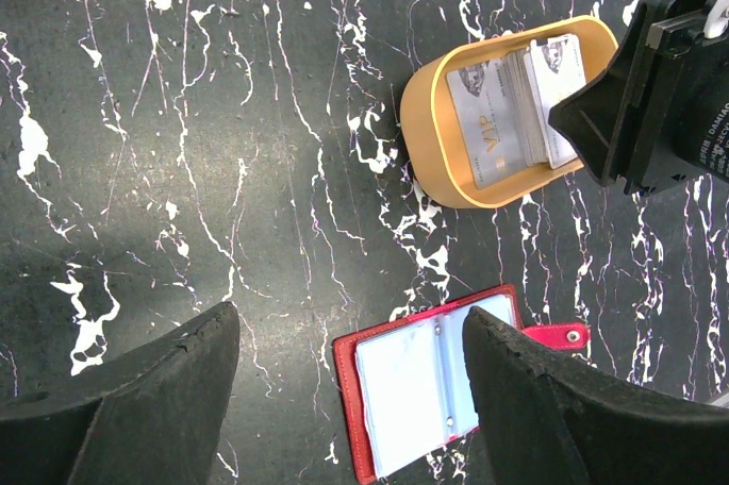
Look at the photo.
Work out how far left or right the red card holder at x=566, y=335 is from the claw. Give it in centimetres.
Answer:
Right: 17.0 centimetres
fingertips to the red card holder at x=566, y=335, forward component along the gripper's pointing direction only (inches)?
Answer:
4.2 inches
